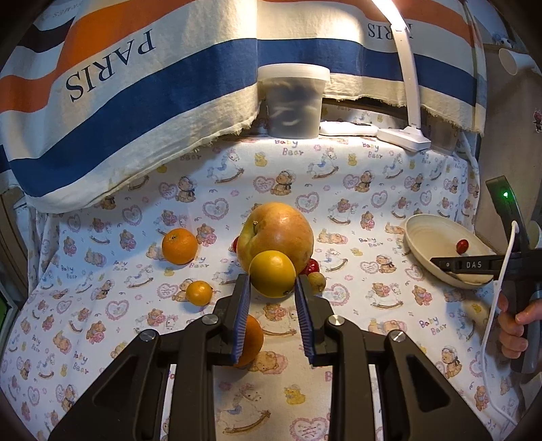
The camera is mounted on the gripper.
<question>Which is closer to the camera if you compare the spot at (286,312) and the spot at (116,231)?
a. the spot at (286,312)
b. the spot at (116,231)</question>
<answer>a</answer>
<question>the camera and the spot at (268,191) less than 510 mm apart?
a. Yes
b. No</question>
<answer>a</answer>
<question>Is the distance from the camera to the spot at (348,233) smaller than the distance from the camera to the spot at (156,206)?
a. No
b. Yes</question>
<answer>a</answer>
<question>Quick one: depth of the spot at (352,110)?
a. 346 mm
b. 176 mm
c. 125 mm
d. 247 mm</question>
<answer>a</answer>
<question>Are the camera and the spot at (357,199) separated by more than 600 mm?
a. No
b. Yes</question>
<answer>a</answer>
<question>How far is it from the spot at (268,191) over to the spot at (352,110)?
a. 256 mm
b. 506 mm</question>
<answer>a</answer>
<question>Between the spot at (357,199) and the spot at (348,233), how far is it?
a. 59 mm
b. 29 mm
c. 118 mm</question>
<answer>a</answer>
